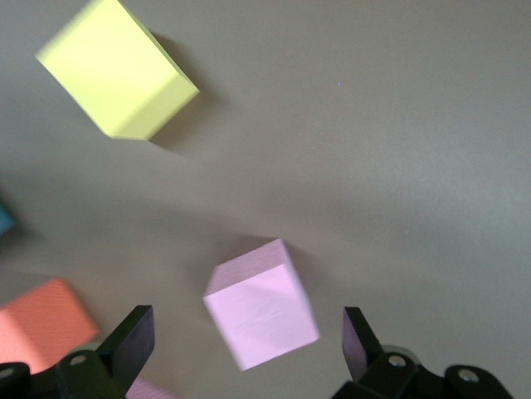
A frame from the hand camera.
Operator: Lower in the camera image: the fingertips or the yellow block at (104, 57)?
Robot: the fingertips
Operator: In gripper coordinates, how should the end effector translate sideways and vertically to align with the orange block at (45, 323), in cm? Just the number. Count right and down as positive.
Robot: (-16.2, 3.8)
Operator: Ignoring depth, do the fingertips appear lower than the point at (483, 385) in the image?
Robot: no
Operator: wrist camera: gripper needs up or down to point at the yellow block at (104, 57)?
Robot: up
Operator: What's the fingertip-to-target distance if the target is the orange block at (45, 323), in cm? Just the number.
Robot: 18.4
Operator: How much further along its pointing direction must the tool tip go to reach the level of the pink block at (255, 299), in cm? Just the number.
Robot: 5.4
